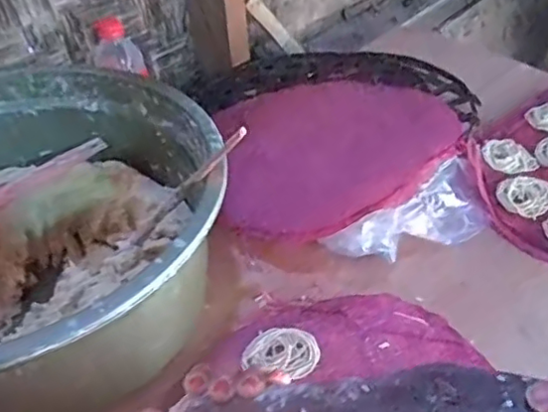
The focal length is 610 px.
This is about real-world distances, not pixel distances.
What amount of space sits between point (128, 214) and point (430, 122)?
39.6cm

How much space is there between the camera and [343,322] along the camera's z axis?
622mm

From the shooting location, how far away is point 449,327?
0.60 metres

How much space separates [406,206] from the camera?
2.172 ft

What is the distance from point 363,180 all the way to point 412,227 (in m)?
0.09

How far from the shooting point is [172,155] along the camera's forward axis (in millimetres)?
714

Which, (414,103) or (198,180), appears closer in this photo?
(198,180)

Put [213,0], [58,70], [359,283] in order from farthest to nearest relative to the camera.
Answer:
1. [213,0]
2. [58,70]
3. [359,283]

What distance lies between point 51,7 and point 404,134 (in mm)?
508

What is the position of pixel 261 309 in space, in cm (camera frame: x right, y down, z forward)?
(-1.3, 11.3, 66.0)

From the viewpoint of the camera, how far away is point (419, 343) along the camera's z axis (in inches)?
23.34

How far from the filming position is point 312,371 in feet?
1.91

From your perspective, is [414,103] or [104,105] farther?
[414,103]

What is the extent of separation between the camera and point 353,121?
82.7 centimetres

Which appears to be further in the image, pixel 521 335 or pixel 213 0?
pixel 213 0

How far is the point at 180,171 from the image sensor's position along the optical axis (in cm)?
71.6

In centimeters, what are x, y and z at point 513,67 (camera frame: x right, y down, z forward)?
(38.9, -22.5, 96.8)

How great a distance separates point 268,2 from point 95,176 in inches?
22.89

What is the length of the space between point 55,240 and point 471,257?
19.09 inches

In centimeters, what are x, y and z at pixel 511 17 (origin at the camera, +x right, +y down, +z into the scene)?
(65.2, -51.5, 165.0)

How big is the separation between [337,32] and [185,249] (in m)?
0.92

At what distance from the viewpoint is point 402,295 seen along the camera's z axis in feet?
2.15

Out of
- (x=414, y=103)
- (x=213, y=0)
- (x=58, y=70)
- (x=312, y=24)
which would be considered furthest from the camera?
(x=312, y=24)
